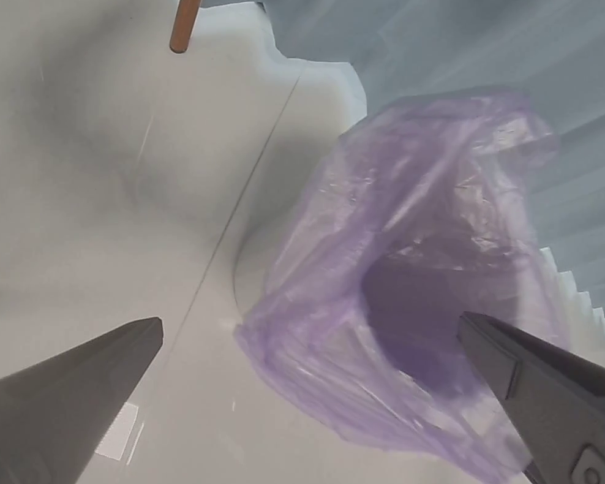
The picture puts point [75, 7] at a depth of 0.310 metres.
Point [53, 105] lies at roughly 0.294 metres from the camera.
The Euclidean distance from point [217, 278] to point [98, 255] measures 0.134 metres.
